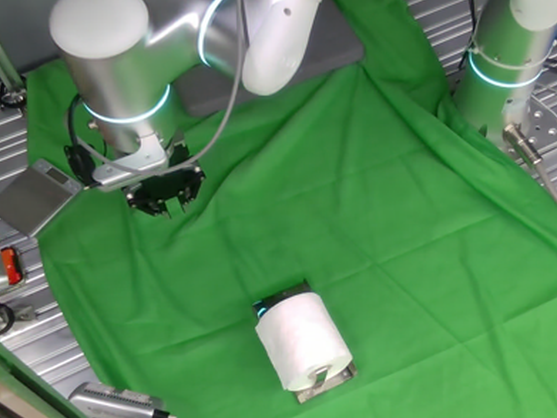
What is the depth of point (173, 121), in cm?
80.6
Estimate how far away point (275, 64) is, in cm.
69.7
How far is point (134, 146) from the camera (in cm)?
78.9
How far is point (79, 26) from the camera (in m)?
0.608
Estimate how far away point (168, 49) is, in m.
0.690
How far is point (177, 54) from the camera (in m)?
0.705
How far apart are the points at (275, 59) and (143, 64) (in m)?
0.137
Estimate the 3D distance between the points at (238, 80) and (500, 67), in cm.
50.7
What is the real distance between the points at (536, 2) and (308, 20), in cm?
39.0
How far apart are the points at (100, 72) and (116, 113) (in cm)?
7.2
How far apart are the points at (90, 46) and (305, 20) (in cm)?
22.0
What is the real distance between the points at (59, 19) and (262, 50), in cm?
19.5
